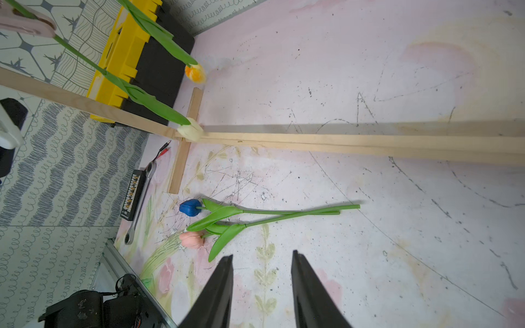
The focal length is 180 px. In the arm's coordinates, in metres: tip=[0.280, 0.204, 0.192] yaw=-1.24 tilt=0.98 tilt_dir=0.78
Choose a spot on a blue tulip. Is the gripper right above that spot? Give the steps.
Blue tulip: at (188, 208)
Spot straight below the gripper: (338, 250)
Gap right in the image ≈ -0.275 m
Gap up in the image ≈ 0.065 m
Image right, in the arm's axes = (cos(yaw), sin(yaw)) = (cos(-1.24), sin(-1.24)) = (0.325, -0.946)
Image up, in the arm's axes = (-sin(yaw), cos(yaw)) = (0.946, 0.325)
Move = gap right × image right + gap up × image up = -0.275 × (0.325, -0.946) + 0.065 × (0.946, 0.325) = (-0.028, 0.281) m
Goal = tip + move = (0.280, 0.204) + (-0.028, 0.281) = (0.252, 0.485) m
Distance to move = √((-0.028)² + 0.281²) = 0.282 m
Lined up (within 0.02 m)? 0.282 ≥ 0.02, so no
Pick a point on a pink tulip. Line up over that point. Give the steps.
Pink tulip: at (192, 240)
Spot straight below the gripper: (338, 250)
Gap right in the image ≈ -0.258 m
Gap up in the image ≈ 0.008 m
Image right, in the arm's axes = (cos(yaw), sin(yaw)) = (cos(-1.24), sin(-1.24)) = (0.325, -0.946)
Image up, in the arm's axes = (-sin(yaw), cos(yaw)) = (0.946, 0.325)
Move = gap right × image right + gap up × image up = -0.258 × (0.325, -0.946) + 0.008 × (0.946, 0.325) = (-0.076, 0.247) m
Goal = tip + move = (0.280, 0.204) + (-0.076, 0.247) = (0.204, 0.451) m
Distance to move = √((-0.076)² + 0.247²) = 0.258 m
Already lined up (within 0.02 m)? 0.258 ≥ 0.02, so no
